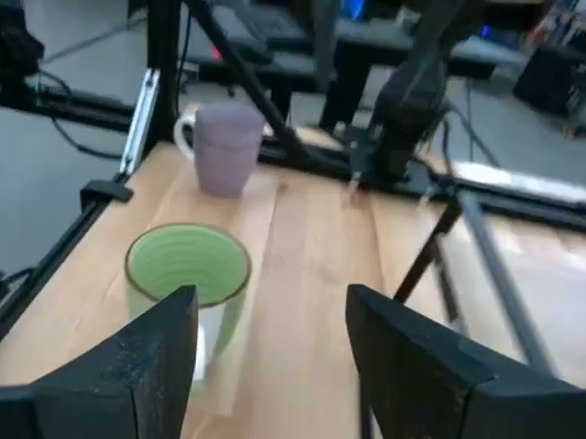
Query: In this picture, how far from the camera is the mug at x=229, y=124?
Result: 19.5 inches
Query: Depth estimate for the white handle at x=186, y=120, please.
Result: 20.3 inches
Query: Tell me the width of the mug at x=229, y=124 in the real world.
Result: 4.6 inches
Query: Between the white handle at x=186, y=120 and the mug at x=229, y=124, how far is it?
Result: 2.4 inches
